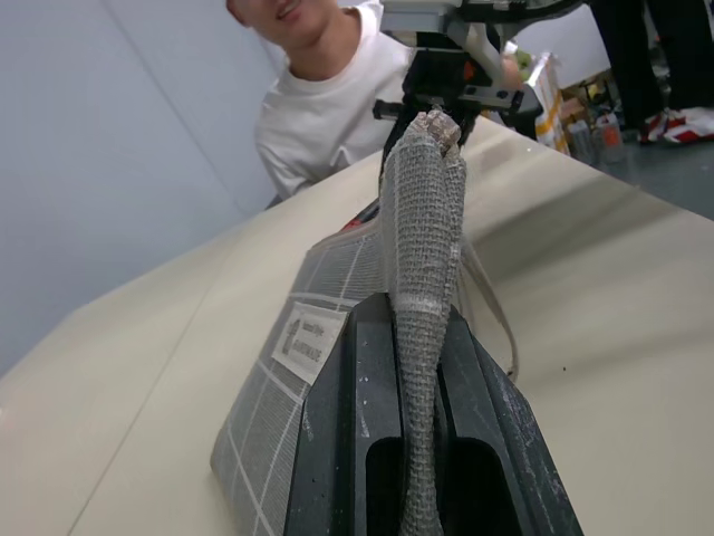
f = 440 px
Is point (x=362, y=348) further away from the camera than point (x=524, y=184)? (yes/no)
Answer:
No.
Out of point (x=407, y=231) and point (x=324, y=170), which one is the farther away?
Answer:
point (x=324, y=170)
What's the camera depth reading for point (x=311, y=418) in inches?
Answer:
2.5
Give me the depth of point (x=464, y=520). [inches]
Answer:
2.4
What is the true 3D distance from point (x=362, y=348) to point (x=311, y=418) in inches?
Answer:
0.5
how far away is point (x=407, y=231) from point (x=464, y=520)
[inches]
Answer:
1.8
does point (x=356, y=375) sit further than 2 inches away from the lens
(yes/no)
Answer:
Yes.
